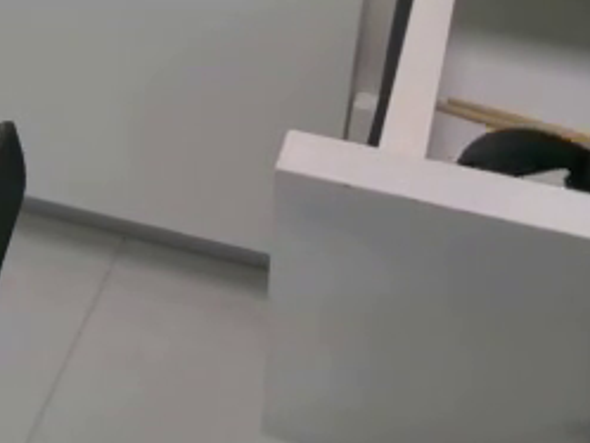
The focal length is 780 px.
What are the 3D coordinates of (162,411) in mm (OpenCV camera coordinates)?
(-115, 160, 653)

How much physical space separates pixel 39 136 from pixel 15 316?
183mm

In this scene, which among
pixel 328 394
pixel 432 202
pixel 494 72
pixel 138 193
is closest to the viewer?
pixel 432 202

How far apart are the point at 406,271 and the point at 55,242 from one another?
563 mm

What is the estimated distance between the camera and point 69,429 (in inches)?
25.10

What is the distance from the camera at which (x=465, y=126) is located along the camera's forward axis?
1.548 ft

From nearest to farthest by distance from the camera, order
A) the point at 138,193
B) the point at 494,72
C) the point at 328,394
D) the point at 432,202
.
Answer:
the point at 432,202 < the point at 328,394 < the point at 494,72 < the point at 138,193

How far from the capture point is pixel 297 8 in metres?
0.472

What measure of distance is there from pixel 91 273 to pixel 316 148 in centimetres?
53.6

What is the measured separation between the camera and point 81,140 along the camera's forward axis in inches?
23.93

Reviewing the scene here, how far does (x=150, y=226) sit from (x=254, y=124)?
170 mm

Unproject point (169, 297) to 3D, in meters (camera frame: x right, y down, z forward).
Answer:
(-0.119, 0.070, 0.713)

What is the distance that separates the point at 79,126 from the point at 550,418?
42.8cm

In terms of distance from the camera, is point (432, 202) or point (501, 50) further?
point (501, 50)

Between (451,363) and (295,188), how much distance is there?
99 mm

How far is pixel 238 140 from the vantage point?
0.571 meters

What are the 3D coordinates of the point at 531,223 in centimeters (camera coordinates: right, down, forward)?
(6.6, 0.1, 21.9)

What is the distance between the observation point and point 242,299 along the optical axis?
71.5 centimetres

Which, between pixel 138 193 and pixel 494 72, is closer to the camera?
pixel 494 72

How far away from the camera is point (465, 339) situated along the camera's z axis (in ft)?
0.882

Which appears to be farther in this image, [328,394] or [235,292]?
[235,292]

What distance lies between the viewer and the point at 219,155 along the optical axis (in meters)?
0.586

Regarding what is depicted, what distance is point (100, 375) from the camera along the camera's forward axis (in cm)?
66.6
